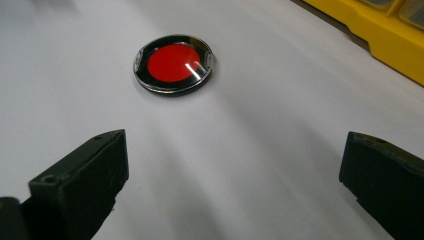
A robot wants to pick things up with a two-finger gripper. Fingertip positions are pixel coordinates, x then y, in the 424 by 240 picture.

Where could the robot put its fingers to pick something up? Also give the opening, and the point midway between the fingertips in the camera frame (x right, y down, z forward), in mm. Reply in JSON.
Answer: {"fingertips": [[121, 78], [225, 55]], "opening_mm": 85, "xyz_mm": [-29, -42, 173]}

